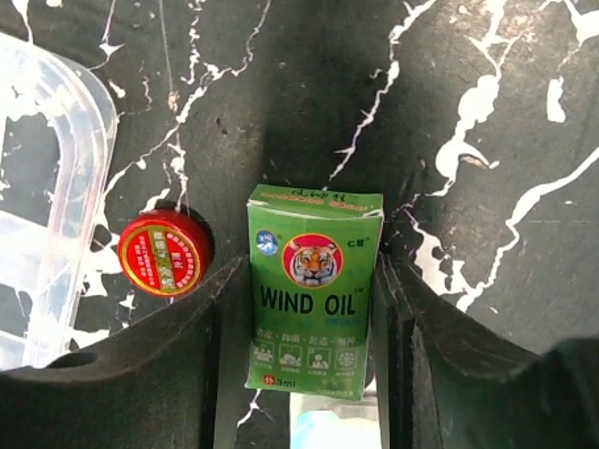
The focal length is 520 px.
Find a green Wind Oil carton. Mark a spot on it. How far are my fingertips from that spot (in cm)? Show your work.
Where the fingertips would meet: at (313, 263), depth ≈ 14.9 cm
Green Wind Oil carton: at (312, 238), depth ≈ 12.7 cm
Ahead = object depth - fingertip depth = 12.7 - 14.9 = -2.2 cm
Right of the fingertips ≈ 0.1 cm
Down from the fingertips ≈ -0.8 cm
Distance = √(ahead² + right² + down²) = √((-2.2)² + 0.1² + (-0.8)²) = 2.3 cm
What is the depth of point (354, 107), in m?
0.14
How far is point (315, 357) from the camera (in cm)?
13.9
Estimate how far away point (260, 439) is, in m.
0.18
